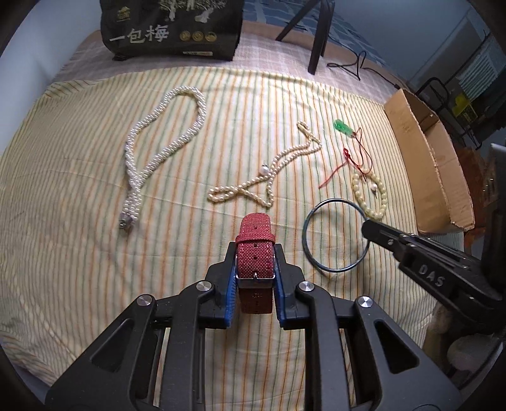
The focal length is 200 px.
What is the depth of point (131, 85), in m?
0.19
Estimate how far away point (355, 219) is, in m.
0.19
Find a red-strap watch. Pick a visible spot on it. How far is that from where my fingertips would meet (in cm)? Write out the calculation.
Where the fingertips would meet: at (253, 250), depth ≈ 13.1 cm
Red-strap watch: at (255, 239), depth ≈ 10.2 cm
Forward = object depth − fingertip depth = 10.2 − 13.1 = -2.9 cm
Right of the fingertips ≈ 0.1 cm
Down from the fingertips ≈ -1.4 cm
Straight-line distance = √(forward² + right² + down²) = √((-2.9)² + 0.1² + (-1.4)²) = 3.2 cm
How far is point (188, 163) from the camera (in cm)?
17.4
